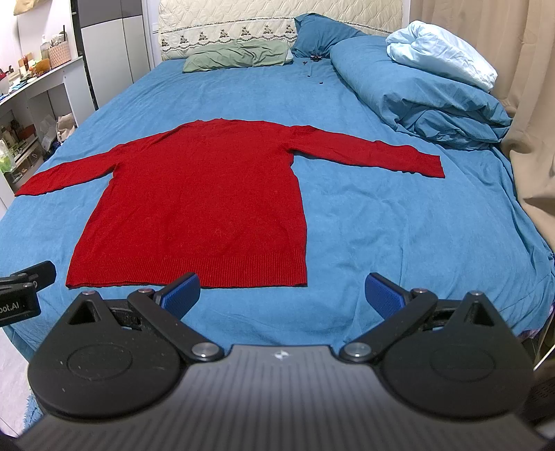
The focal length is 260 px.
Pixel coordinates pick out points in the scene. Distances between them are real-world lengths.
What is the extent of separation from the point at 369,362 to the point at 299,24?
192.5 centimetres

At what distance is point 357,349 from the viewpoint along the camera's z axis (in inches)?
2.27

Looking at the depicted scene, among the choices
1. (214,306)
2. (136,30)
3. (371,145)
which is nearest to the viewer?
(214,306)

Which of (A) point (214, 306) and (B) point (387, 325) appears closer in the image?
(B) point (387, 325)

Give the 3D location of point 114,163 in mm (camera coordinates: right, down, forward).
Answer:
(-442, -148, 571)

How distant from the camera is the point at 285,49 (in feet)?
4.501

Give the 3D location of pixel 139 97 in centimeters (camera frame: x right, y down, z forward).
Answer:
(-68.2, -58.9, 101.2)

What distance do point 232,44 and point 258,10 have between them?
1.055 ft

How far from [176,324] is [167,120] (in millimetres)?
899

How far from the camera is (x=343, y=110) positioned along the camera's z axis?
86.4cm

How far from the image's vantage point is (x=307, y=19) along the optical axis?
1374mm

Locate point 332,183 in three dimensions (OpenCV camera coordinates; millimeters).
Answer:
(109, -78, 543)

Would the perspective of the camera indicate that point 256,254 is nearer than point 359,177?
Yes

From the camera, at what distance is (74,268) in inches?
12.62

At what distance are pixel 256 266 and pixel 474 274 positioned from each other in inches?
15.34

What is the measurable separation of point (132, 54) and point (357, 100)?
166.9 centimetres

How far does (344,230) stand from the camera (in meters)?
0.445

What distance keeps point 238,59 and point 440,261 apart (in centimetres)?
144.3

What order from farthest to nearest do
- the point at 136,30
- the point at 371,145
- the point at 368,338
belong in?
the point at 136,30, the point at 371,145, the point at 368,338

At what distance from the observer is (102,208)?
1.438 ft

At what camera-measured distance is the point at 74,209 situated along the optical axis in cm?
47.1

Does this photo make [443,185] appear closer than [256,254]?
No

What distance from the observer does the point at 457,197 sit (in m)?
0.527
